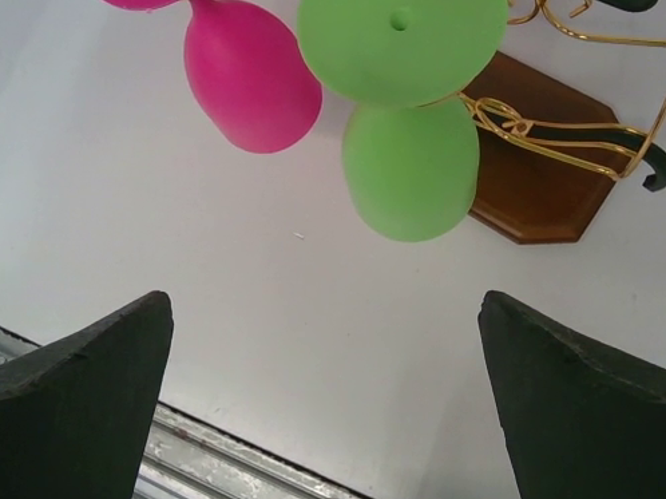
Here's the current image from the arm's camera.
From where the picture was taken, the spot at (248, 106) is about 325 millimetres away.
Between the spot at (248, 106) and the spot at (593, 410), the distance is 282 millimetres.
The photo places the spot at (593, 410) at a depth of 87 millimetres.
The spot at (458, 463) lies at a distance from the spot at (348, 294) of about 157 millimetres.
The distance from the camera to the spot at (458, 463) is 405 millimetres.
